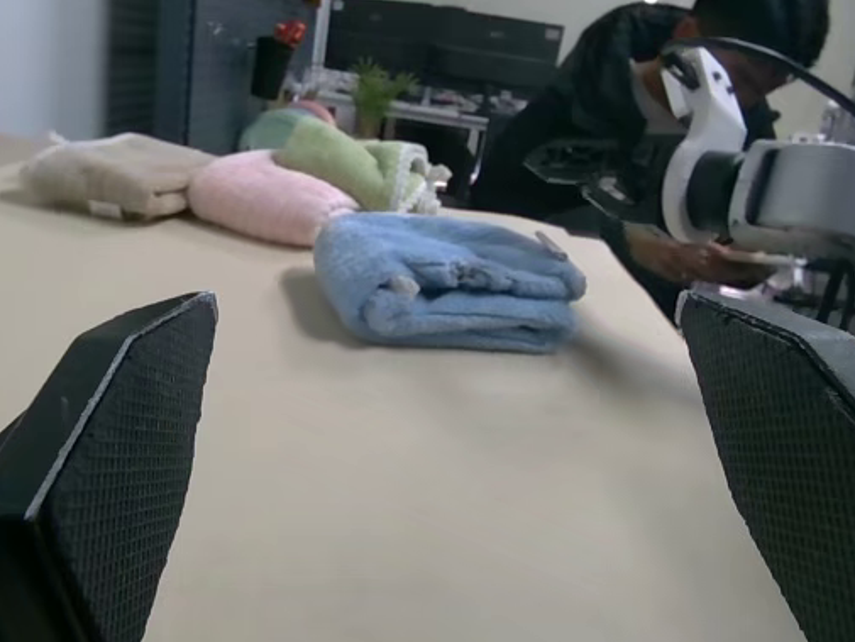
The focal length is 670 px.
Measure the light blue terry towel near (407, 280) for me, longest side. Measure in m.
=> 0.158 metres.
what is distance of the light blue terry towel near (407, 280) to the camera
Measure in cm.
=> 36.1 centimetres.
